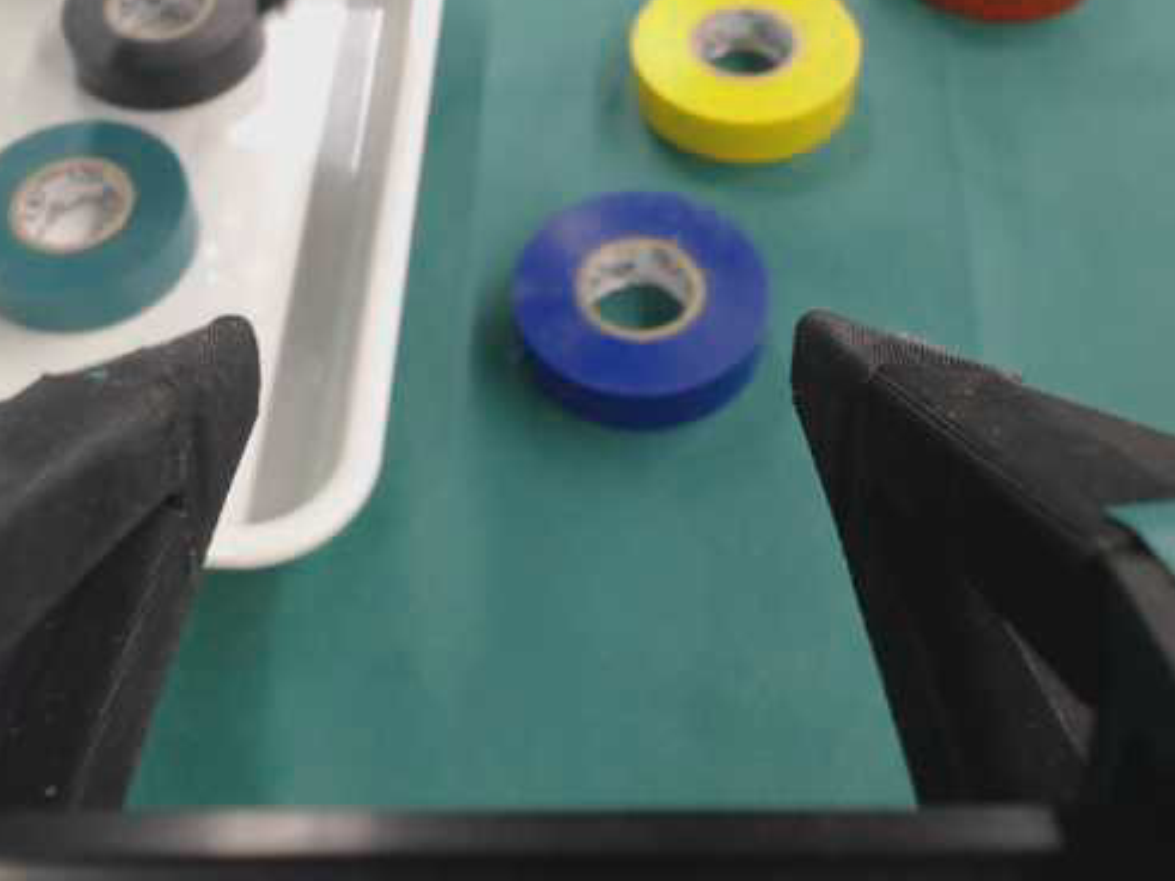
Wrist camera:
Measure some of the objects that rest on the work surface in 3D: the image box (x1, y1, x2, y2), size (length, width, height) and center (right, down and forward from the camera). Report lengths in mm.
blue tape roll: [512, 192, 768, 429]; [74, 71, 19]; [14, -37, 447] mm

